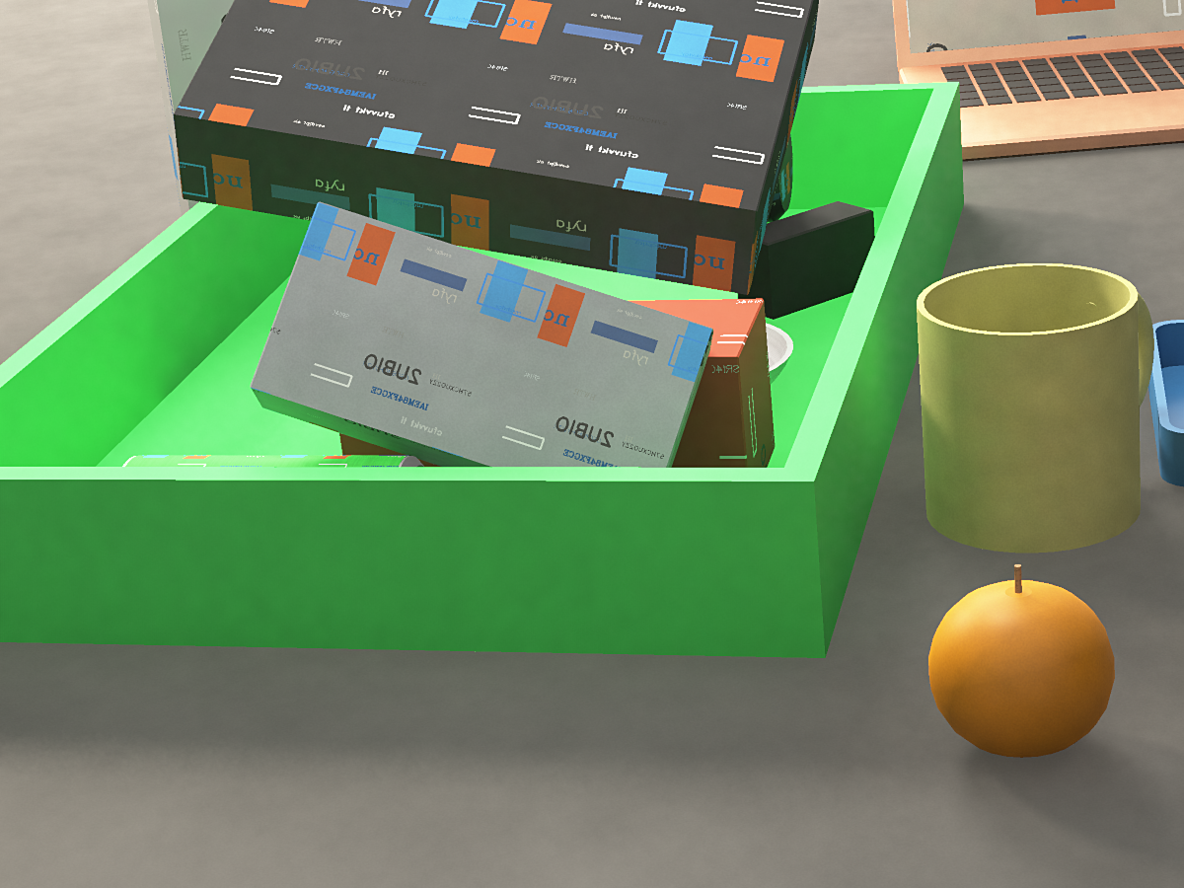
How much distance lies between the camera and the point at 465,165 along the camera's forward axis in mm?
1248

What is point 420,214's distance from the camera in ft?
4.19

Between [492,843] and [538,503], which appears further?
[538,503]

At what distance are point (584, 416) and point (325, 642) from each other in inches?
5.59

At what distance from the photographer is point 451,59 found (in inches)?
51.30

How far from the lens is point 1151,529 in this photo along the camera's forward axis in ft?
3.54

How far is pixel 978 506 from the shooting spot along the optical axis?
107.0 centimetres

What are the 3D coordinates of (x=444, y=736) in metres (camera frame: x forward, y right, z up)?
(0.965, -0.056, -0.111)

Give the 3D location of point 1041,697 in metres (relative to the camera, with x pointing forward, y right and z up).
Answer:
(0.876, 0.154, -0.087)

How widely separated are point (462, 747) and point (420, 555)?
9.6 cm

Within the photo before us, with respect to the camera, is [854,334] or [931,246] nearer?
[854,334]

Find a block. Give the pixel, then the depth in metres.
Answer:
(811,258), 1.366 metres

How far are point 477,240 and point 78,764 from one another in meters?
0.41

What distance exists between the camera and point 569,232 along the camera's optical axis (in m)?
1.26

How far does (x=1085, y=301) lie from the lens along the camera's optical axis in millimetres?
1106

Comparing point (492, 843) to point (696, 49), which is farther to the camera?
point (696, 49)

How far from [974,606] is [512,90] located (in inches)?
19.22

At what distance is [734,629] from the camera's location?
1.00 metres
